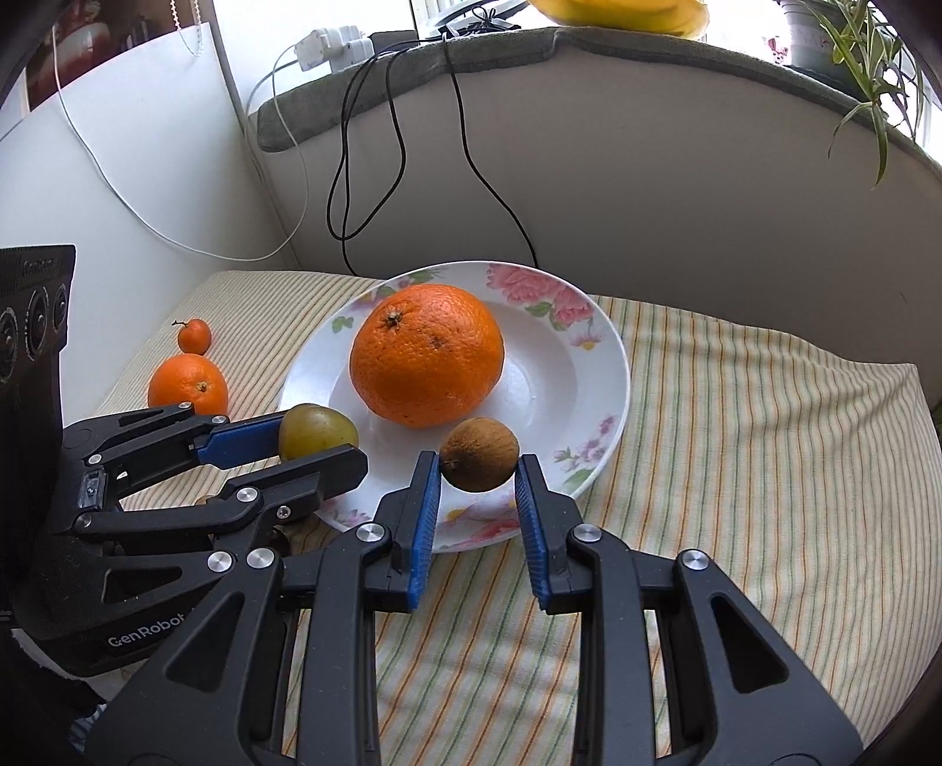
(1) Quick check: width of the small brown fruit?
Solution: approximately 0.026 metres
(2) Guess how far the small brown fruit is from the lens.
Solution: approximately 0.112 metres
(3) Depth reading at the striped cloth?
Solution: approximately 0.160 metres
